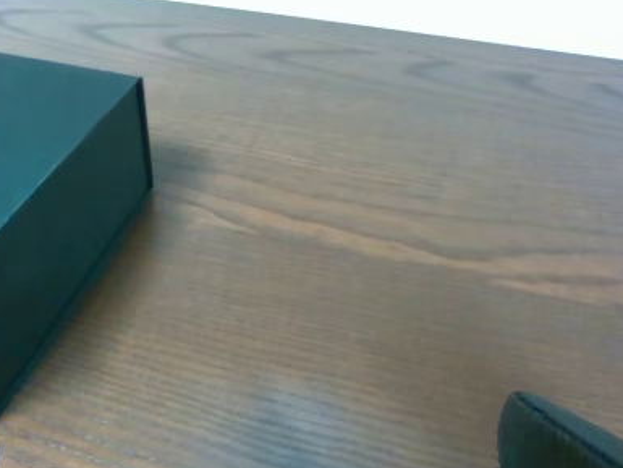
Is the gripper pointing at the box seen at (29, 255) tightly enough, meaning within 4 cm? Write 1 for yes and 0 for no.
0
How far ahead along the tool axis is the box seen at (29, 255) from the TCP?
Still 14.1 cm.
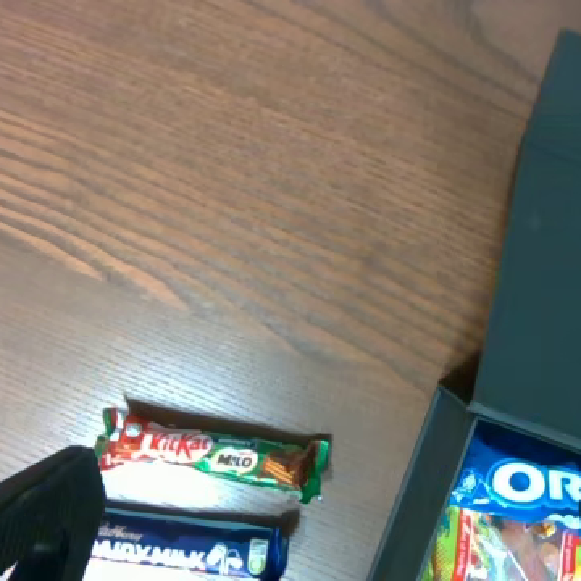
How far ahead along the tool axis is the KitKat seen at (215, 454) from the TCP?
Still 16.5 cm.
